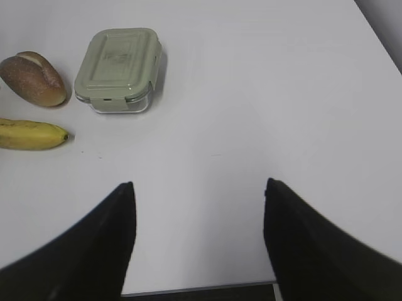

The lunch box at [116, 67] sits 41.8 centimeters from the camera.
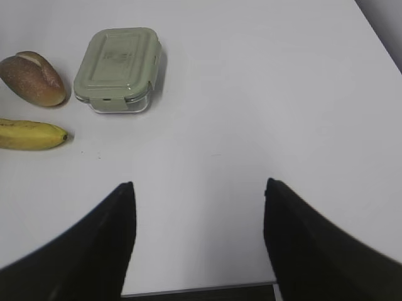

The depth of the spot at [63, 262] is 7.0 centimeters.
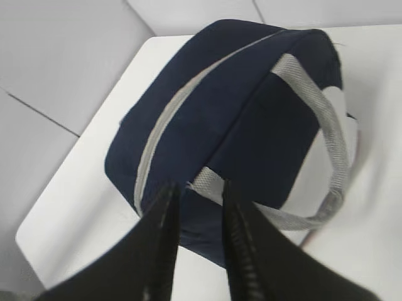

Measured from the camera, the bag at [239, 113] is 24.1 centimeters away.
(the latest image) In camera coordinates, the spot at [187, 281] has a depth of 42.5 centimeters.
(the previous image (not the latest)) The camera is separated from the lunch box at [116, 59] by 42.6 centimeters.
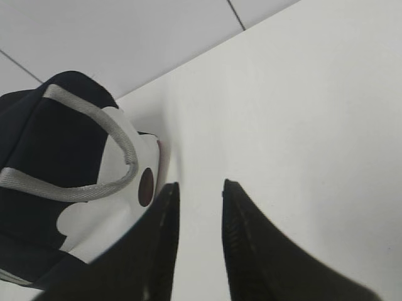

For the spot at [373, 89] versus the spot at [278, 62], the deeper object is the spot at [278, 62].
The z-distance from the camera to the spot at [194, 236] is 37.8 centimeters.
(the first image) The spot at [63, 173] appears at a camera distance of 39.8 centimeters.
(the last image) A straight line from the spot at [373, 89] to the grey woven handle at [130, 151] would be 28.9 centimeters long.
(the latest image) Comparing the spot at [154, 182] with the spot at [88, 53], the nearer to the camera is the spot at [154, 182].
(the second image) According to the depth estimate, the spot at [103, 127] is 43.5 centimeters from the camera.
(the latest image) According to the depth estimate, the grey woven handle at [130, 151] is 37.3 centimeters from the camera.
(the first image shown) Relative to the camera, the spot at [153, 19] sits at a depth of 57.0 centimeters.
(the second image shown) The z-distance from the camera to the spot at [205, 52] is 50.6 centimeters.
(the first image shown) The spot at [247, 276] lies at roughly 31.2 centimeters from the camera.
